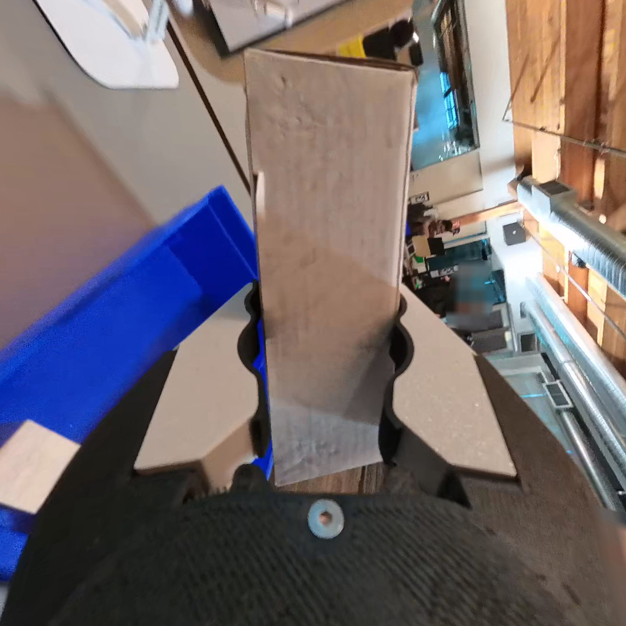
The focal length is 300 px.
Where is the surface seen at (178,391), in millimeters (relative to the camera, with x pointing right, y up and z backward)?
(-34, -20, -79)

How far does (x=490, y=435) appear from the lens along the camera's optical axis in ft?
0.216

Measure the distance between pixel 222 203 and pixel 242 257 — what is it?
0.062m

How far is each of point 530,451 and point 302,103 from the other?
0.341 feet

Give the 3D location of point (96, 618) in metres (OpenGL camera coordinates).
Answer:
(-0.029, -0.040, -0.042)

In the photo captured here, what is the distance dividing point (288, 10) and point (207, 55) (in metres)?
0.082

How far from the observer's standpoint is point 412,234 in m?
4.383

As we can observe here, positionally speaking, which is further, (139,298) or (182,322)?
(182,322)

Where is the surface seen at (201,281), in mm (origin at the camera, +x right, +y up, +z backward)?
(-139, 40, -383)

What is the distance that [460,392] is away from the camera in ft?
0.249

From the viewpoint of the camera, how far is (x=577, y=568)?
4.6 centimetres

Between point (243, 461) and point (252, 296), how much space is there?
0.064 meters

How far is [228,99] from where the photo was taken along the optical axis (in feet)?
1.788

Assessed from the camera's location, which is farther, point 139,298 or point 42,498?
point 139,298

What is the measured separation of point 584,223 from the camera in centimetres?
344.6

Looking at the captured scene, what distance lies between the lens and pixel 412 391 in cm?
7.7

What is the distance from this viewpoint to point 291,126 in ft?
0.283

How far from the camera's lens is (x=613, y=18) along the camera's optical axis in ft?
10.803

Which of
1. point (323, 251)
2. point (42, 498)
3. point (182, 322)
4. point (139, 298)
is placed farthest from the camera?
point (182, 322)

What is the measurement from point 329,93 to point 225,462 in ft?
0.326

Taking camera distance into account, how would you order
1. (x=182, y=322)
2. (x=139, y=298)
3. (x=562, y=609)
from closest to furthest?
(x=562, y=609), (x=139, y=298), (x=182, y=322)

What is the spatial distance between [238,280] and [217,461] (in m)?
0.322

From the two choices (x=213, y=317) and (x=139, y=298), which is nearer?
(x=213, y=317)
